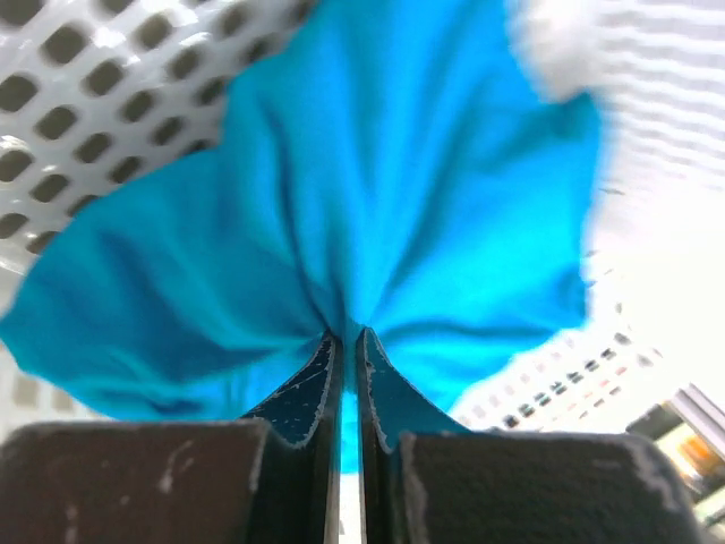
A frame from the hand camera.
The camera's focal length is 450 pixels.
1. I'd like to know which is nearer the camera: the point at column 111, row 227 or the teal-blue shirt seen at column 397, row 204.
The point at column 111, row 227
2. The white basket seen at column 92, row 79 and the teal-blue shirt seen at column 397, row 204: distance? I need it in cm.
About 9.0 cm
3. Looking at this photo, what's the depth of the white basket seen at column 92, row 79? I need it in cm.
About 10.4 cm
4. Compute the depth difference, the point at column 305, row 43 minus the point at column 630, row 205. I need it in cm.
About -11.9 cm
